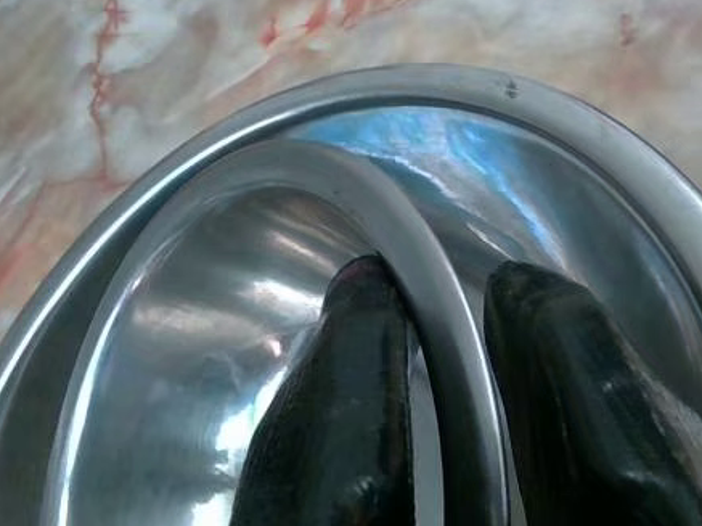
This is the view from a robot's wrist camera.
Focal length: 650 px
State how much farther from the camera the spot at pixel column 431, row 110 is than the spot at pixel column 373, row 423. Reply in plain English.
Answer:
Roughly 78 mm farther from the camera.
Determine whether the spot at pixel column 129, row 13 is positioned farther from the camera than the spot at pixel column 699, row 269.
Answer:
Yep
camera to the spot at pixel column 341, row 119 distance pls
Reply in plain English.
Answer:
Roughly 154 mm from the viewpoint.
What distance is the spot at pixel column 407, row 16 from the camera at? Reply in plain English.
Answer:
Close to 227 mm.
